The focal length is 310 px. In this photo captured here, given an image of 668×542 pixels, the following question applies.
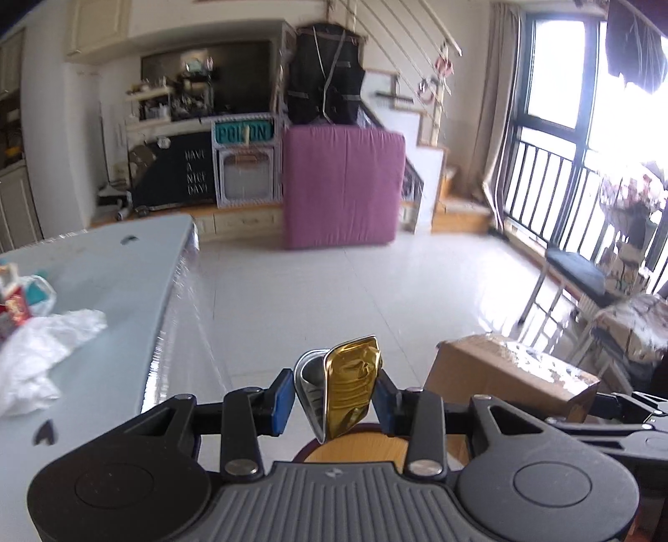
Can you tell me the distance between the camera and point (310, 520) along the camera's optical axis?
0.05m

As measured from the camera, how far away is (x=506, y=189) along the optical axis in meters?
2.40

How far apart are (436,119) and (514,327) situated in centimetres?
149.9

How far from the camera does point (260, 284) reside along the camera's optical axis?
1.65 metres

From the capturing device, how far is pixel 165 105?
4.858 feet

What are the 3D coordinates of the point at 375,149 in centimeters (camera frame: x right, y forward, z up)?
(24.5, 170.7, 92.9)

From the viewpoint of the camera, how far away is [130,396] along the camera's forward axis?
0.625 ft

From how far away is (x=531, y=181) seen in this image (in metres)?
2.12

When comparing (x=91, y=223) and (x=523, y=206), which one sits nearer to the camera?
(x=91, y=223)

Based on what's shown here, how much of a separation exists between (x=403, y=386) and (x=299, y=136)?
1397mm

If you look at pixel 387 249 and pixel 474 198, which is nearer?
pixel 387 249

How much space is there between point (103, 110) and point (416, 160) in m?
2.41

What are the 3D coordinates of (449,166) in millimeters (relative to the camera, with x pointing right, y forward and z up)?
(1069, 2553, 1271)

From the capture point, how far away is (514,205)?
238.6cm

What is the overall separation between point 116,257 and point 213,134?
5.268 ft

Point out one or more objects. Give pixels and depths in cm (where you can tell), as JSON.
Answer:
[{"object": "grey table", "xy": [104, 284], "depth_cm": 30.3}, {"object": "purple mattress", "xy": [342, 187], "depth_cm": 178.0}, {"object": "crushed gold can", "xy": [351, 395], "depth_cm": 13.0}, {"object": "white plastic bag", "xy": [38, 350]}]

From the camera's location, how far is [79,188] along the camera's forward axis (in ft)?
4.92
